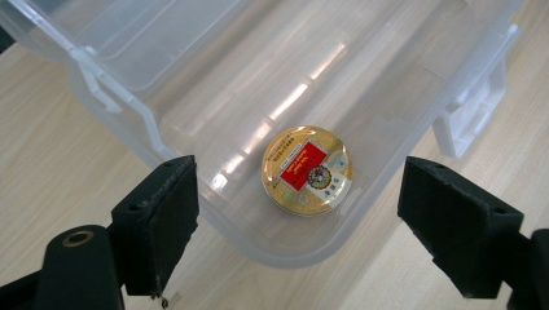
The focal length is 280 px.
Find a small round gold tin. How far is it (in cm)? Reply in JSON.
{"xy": [307, 169], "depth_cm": 21.5}
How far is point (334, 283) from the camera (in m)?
0.214
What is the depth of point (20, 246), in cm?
23.4
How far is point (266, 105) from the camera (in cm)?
26.1
